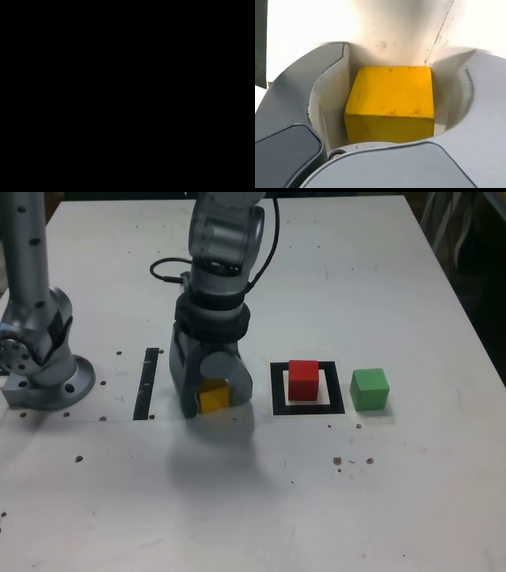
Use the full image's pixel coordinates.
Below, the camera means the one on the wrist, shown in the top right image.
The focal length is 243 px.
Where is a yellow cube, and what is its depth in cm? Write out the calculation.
Location: (391, 104)
Endpoints: (346, 105), (433, 103)
Size in the image = sqrt((433 - 346)^2 + (105 - 103)^2) = 87 px
Physical size ≈ 4.0 cm
Depth = focal length * physical size / size in the image = 243 * 4.0 / 87 = 11.2 cm
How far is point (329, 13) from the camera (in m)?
0.129
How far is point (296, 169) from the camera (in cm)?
6.2
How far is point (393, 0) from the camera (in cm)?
11.8
